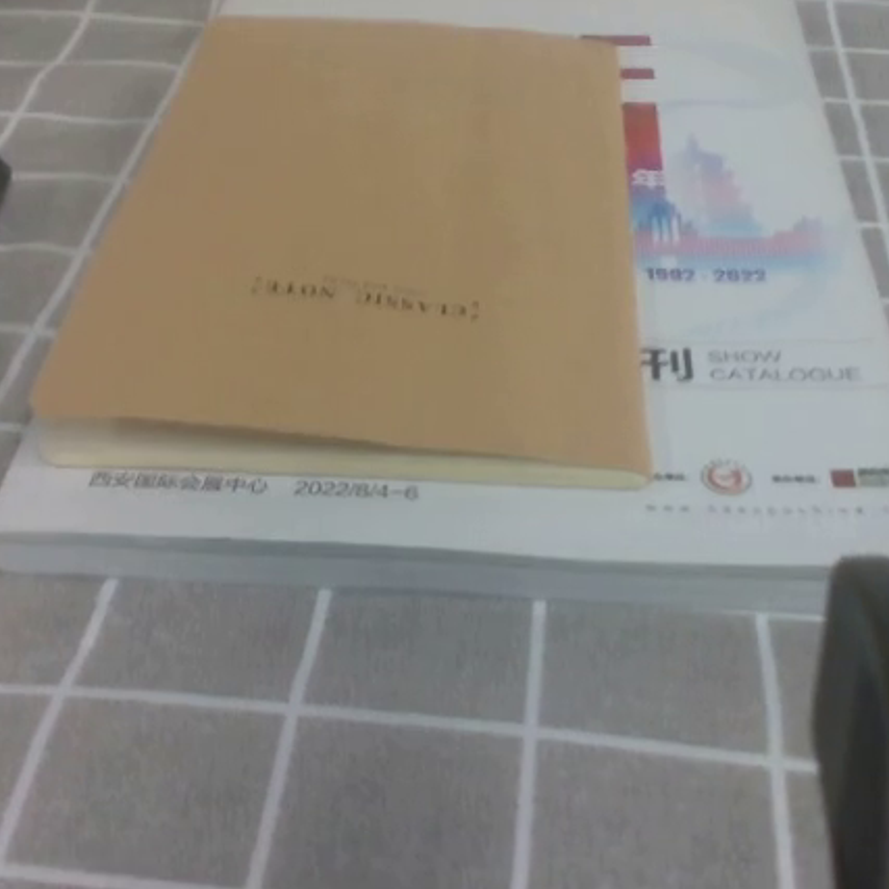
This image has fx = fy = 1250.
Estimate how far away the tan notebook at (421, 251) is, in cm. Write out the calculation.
Real size: about 13.9 cm
Edge pixels: (105, 239), (629, 259)
Size in the image = sqrt((629 - 105)^2 + (259 - 239)^2) = 524 px
Distance = focal length * real size / size in the image = 1250 * 13.9 / 524 = 33.2 cm
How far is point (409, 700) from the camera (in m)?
0.25
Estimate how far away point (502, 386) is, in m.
0.30
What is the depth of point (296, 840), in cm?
23.2
